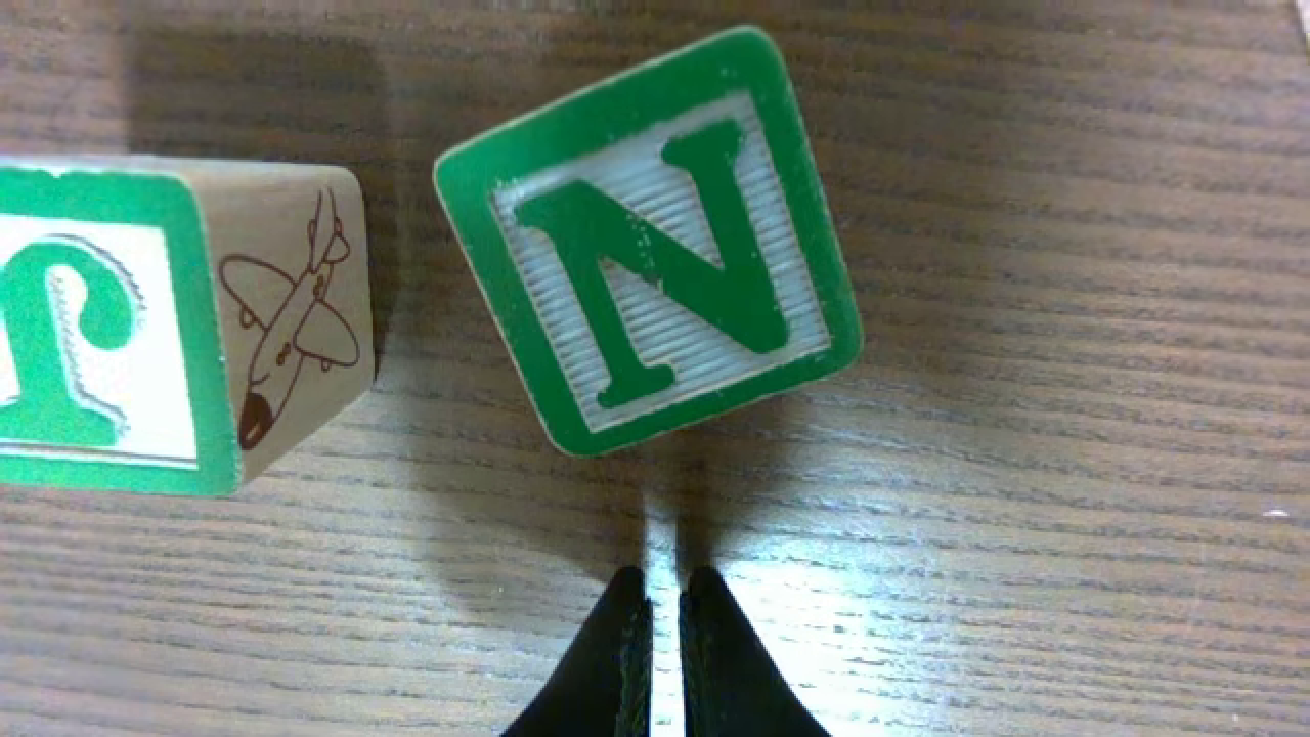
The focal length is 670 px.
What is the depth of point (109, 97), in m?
0.08
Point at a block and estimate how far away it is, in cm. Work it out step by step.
Pixel: (635, 201)
Opposite edges: (494, 316), (819, 186)
Apparent size = sqrt((819 - 494)^2 + (316 - 186)^2) = 350 px
Physical size ≈ 2.9 cm
Distance = focal length * physical size / apparent size = 670 * 2.9 / 350 = 5.6 cm
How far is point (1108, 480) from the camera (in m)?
0.09
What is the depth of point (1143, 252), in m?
0.09
